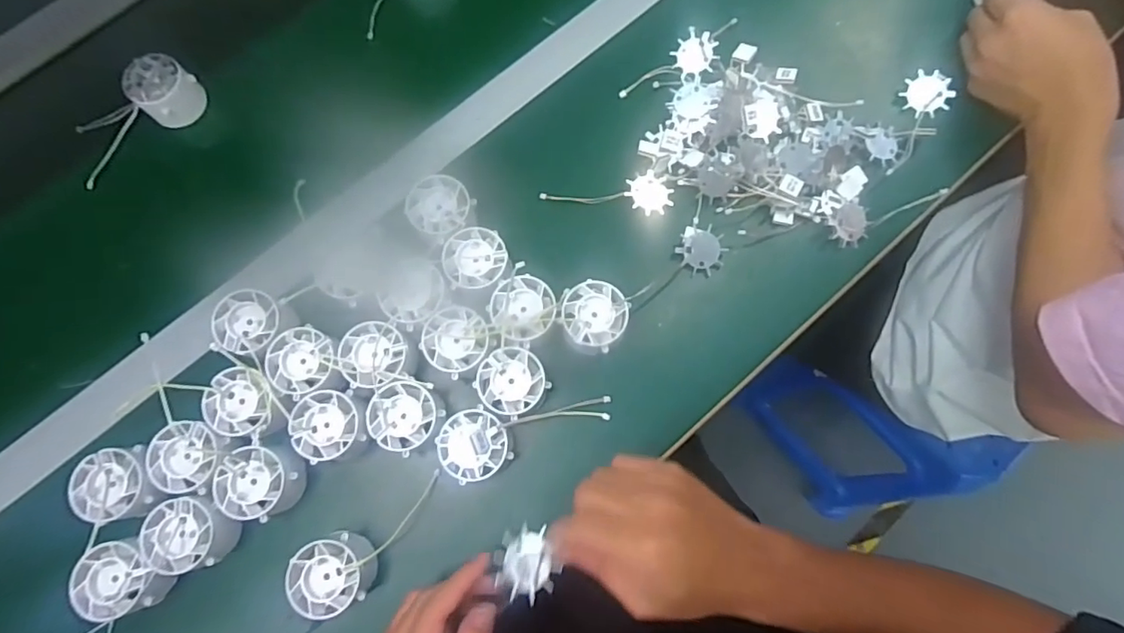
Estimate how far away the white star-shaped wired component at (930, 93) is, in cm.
48.0
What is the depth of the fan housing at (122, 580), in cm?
38.9
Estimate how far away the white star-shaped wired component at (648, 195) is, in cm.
46.3
